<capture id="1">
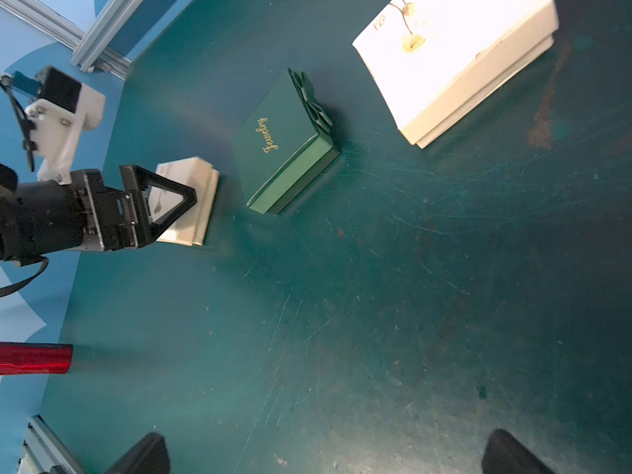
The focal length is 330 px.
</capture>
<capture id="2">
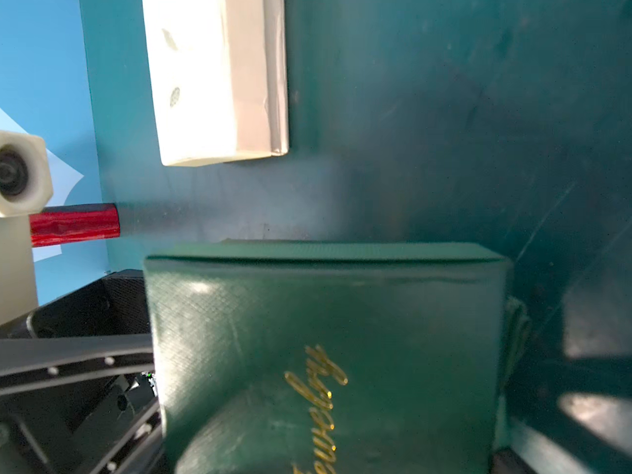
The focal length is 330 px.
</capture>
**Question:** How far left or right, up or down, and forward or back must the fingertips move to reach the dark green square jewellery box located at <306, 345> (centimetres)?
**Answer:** left by 0.7 centimeters, up by 4.2 centimeters and back by 0.3 centimeters

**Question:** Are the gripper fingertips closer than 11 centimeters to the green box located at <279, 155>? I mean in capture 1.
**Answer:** no

